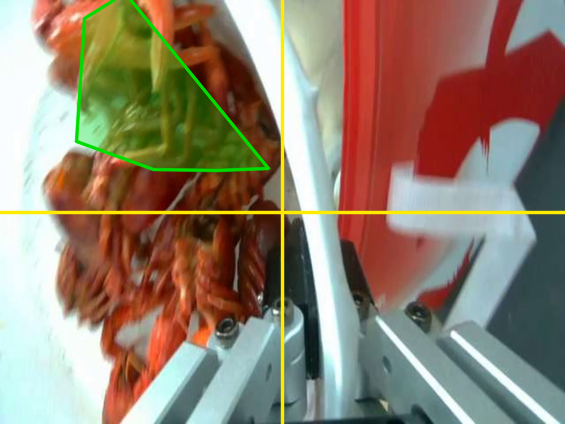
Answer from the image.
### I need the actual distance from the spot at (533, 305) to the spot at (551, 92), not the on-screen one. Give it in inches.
7.2 inches

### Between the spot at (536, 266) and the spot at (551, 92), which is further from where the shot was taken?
the spot at (536, 266)

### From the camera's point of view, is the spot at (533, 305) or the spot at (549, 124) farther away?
the spot at (533, 305)

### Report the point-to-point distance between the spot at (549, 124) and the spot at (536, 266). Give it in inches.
4.7 inches

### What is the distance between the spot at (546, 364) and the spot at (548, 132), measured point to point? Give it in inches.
7.5 inches

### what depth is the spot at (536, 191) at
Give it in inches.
12.5 inches

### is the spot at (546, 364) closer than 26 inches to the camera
yep

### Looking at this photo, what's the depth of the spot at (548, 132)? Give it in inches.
11.6 inches

